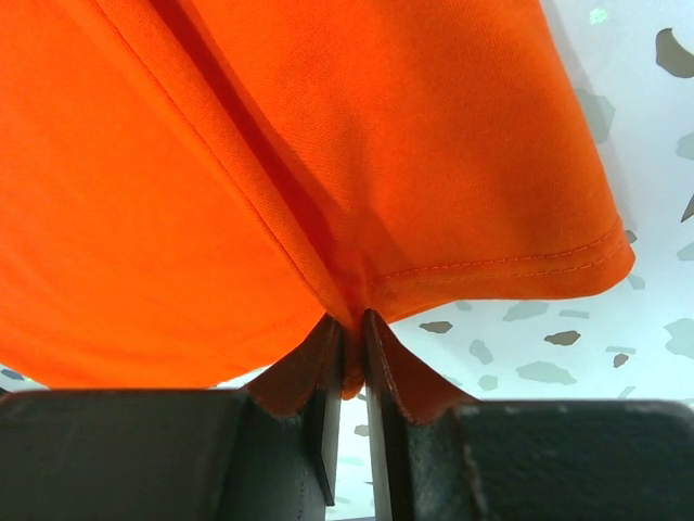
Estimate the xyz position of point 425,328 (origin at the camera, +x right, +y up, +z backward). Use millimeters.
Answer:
(29, -25, -178)

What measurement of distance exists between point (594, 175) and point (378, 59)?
6.5 cm

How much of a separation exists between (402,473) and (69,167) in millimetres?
158

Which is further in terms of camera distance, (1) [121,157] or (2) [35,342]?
(2) [35,342]

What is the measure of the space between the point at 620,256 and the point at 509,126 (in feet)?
0.176

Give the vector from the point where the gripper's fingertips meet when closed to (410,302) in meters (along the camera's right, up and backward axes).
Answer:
(0.021, 0.005, -0.006)

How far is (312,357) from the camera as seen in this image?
0.097 metres

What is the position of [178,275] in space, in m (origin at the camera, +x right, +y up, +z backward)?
(-0.074, -0.003, -0.179)

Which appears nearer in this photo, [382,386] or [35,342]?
[382,386]

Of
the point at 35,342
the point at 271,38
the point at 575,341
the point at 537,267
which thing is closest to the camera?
the point at 271,38

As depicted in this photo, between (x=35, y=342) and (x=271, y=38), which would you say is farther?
(x=35, y=342)

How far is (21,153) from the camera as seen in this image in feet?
0.500

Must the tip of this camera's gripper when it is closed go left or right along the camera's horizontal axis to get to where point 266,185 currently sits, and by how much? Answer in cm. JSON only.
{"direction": "left", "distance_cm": 2.6}

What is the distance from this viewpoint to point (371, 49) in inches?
4.15

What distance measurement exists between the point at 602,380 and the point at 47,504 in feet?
0.648

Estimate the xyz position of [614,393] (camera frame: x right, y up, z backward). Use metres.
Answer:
(0.112, -0.055, -0.183)

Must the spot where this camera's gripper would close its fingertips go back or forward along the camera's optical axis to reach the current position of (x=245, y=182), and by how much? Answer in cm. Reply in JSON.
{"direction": "back", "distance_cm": 2.1}

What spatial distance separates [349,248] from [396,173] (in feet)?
0.106

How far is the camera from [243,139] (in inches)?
4.95

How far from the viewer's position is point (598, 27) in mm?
99

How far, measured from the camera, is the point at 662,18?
0.313ft

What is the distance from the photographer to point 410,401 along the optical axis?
7.2 centimetres

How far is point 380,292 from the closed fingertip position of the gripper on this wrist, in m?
0.014

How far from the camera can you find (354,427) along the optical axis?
0.243 meters

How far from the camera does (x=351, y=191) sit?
13.3cm

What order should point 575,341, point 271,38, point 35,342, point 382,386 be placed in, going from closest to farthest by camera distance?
point 382,386
point 271,38
point 575,341
point 35,342

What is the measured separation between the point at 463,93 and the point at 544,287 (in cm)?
6.6
